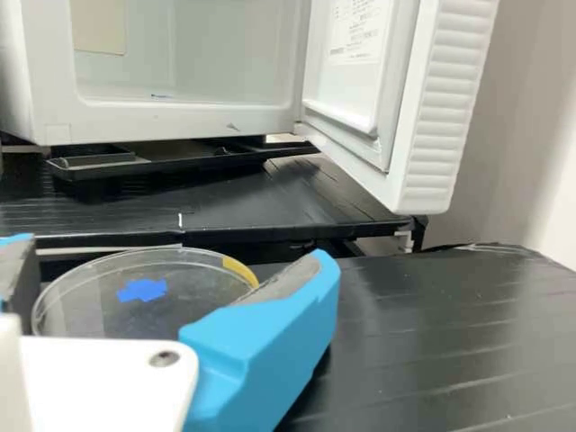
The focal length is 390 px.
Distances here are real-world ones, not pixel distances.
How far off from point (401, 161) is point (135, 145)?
0.931ft

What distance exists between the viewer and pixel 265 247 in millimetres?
318

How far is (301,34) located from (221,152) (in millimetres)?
195

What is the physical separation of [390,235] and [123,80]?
529mm

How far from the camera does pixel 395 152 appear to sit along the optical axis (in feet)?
0.788

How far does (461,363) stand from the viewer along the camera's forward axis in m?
0.161

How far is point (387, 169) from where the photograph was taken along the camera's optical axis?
9.80 inches

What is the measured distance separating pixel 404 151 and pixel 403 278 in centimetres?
7.4

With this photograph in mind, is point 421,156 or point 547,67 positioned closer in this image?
point 421,156

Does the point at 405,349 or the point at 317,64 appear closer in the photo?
the point at 405,349

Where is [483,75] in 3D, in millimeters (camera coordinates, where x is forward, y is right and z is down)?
(340, 165, -121)

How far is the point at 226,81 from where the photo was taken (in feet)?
1.974

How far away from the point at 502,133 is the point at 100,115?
0.340 metres

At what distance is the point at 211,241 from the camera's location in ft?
0.957

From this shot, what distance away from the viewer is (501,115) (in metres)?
0.321

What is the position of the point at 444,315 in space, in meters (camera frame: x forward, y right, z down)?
(0.193, 0.075, 0.049)

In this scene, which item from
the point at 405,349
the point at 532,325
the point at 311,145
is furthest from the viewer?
the point at 311,145

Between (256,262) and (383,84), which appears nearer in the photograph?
(383,84)

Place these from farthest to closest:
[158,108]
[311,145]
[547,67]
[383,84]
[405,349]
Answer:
[311,145], [158,108], [547,67], [383,84], [405,349]

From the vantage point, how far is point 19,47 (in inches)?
11.85

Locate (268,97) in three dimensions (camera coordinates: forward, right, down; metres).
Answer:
(0.550, -0.032, -0.166)

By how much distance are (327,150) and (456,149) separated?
18.4 cm

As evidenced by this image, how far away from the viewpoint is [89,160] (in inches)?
13.78
